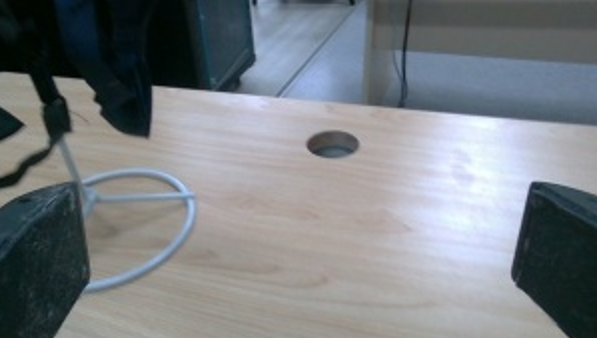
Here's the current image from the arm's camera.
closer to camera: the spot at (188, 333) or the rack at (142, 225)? spot at (188, 333)
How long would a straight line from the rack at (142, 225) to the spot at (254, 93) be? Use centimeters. 175.3
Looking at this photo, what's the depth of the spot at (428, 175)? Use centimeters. 37.2
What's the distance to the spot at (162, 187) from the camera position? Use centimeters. 36.9
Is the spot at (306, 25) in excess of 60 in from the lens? Yes.
